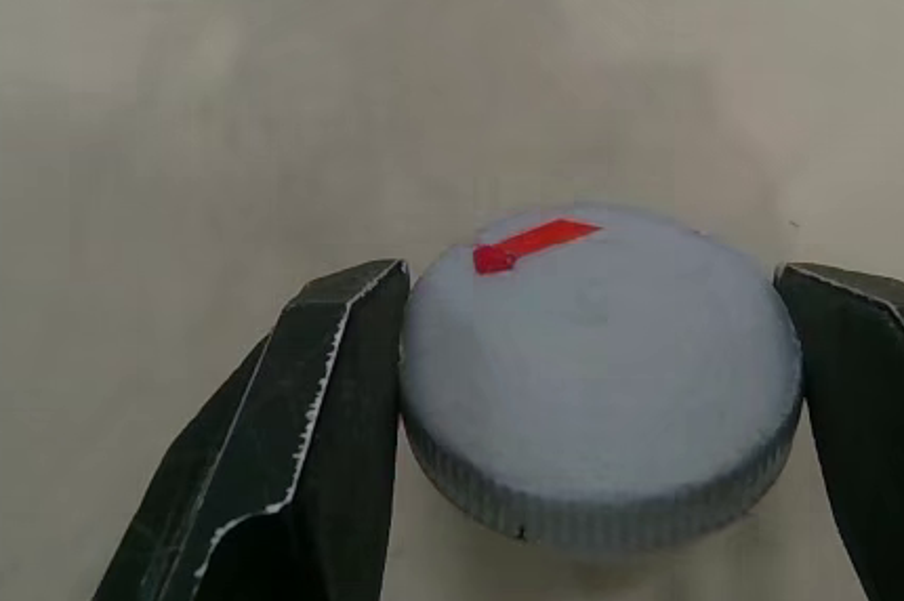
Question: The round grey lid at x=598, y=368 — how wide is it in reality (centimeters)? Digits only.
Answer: 4.4

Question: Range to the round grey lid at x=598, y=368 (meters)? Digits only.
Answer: 0.086

